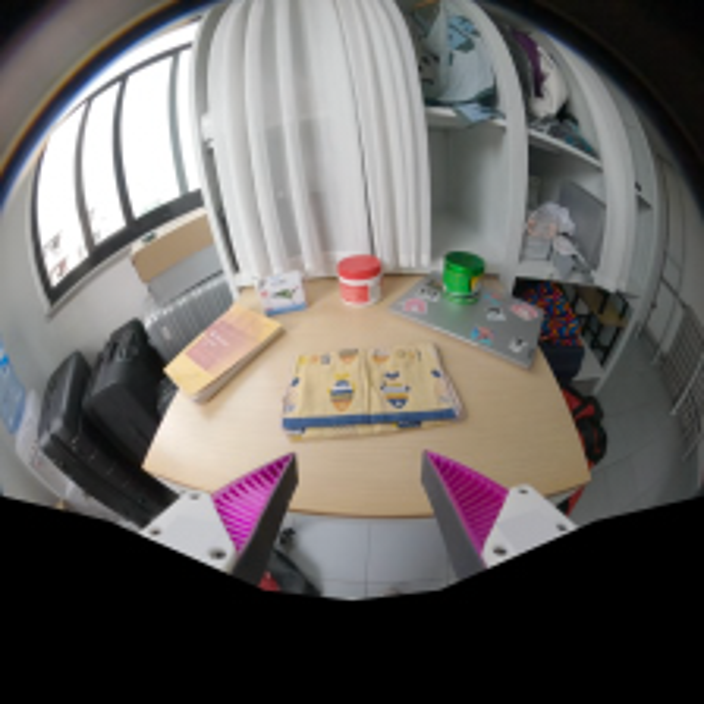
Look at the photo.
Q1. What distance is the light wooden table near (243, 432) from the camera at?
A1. 38.8 cm

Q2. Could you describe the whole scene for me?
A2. A light wooden table holds a folded patterned cloth, a thick yellowish book, a container with a red lid, a green container and a flat silver item covered in stickers. Behind it are white curtains and white shelves with fabric and other things on them, with a barred window and dark cases to the left. Two gripper fingers with bright magenta ribbed insides reach in from the bottom.

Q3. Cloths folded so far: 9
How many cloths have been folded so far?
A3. 9 cloths have been folded so far.

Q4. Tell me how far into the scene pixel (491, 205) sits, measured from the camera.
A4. 67.4 cm

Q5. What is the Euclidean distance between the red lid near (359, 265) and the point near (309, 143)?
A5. 31.6 cm

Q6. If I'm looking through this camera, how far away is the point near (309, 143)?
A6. 47.5 cm

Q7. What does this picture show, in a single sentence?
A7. It shows a wide, fisheye view of a gripper facing a wooden table with a folded cloth, a book and a few containers on it, in a room with white shelves and a window.

